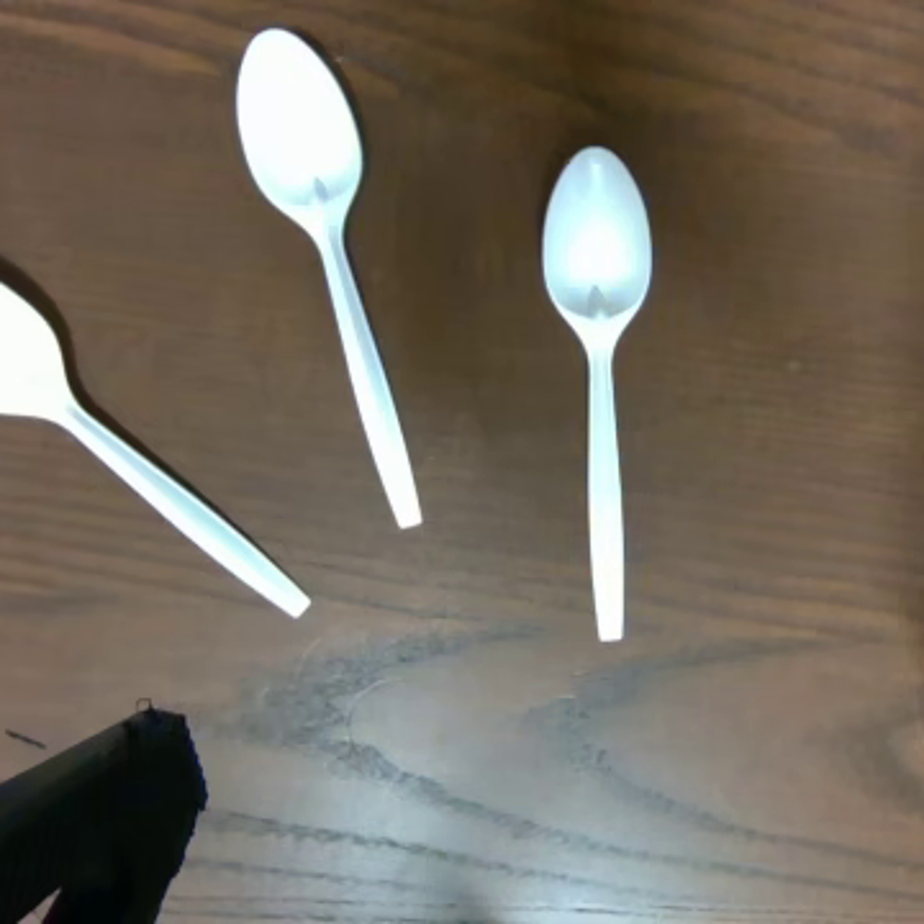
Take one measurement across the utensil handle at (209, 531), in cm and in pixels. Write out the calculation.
True size ≈ 10.1 cm
Endpoints: (65, 416), (304, 607)
Apparent size = √((304 - 65)² + (607 - 416)²) = 306 px
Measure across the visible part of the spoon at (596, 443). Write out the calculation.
True size ≈ 16.4 cm
Endpoints: (596, 147), (596, 619)
Apparent size = 619 - 147 = 472 px
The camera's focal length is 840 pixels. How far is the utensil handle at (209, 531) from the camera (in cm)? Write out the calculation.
Distance from the camera = focal length · true size / apparent size = 840 · 10.1 / 306 = 27.7 cm
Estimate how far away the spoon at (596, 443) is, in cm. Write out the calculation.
Distance from the camera = focal length · true size / apparent size = 840 · 16.4 / 472 = 29.2 cm
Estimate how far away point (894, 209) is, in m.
0.310
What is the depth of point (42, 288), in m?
0.278
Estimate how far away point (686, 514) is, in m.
0.300
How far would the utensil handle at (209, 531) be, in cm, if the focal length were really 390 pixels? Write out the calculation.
Distance from the camera = focal length · true size / apparent size = 390 · 10.1 / 306 = 12.9 cm
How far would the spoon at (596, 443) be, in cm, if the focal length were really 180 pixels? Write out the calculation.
Distance from the camera = focal length · true size / apparent size = 180 · 16.4 / 472 = 6.3 cm
